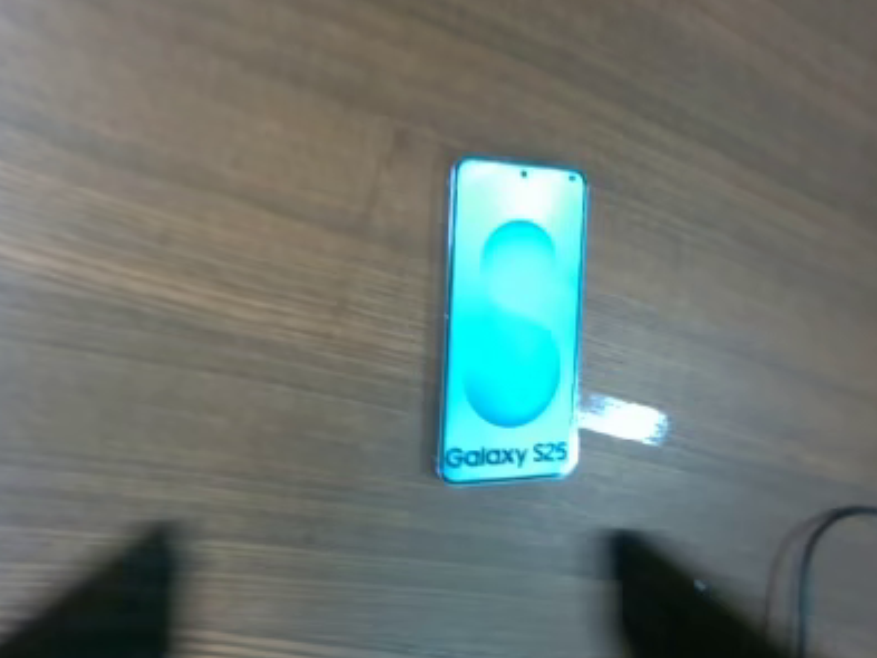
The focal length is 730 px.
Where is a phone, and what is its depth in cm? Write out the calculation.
Pixel: (514, 201)
Opposite edges: (506, 480), (520, 164)
Span in the image = √((520 − 506)² + (480 − 164)²) = 316 px
Actual span ≈ 14.7 cm
Depth = focal length × actual span ÷ span in the image = 730 × 14.7 ÷ 316 = 34.0 cm
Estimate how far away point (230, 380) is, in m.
0.290
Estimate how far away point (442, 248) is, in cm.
32.6
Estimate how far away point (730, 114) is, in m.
0.392
